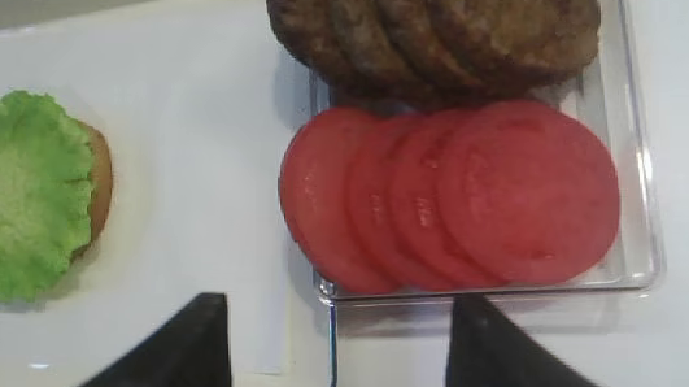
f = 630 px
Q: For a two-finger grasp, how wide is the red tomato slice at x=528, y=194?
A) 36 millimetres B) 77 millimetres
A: B)
